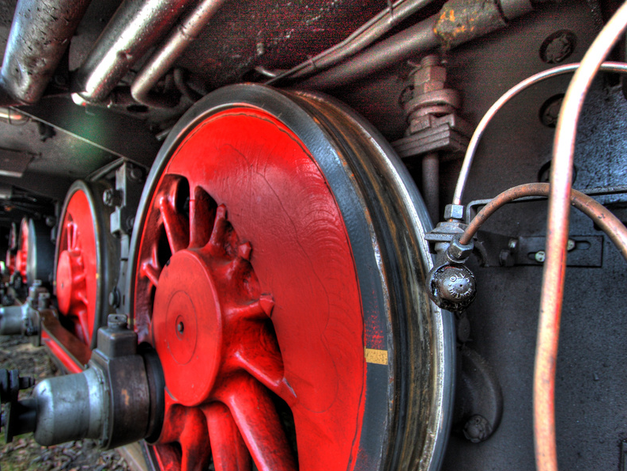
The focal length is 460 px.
### From where this photo was taken, how far away is the metal fitting at (x=451, y=286) (mm)? Number only.
887

### please estimate depth for the locomotive wheel rim at (x=270, y=313)
In mm, please. Number only.
1373

### Which is the closer of the two, point (x=613, y=322) or point (x=289, y=246)?
point (x=613, y=322)

### Camera distance of point (x=596, y=117) (mm)? Number only.
1119

### Guess how far point (x=424, y=393) is from the lens. In mm, please. Number only.
1148

### I'm wondering how far the locomotive wheel rim at (x=270, y=313) is from the metal fitting at (x=451, y=286). In mm, please. Number only.
640

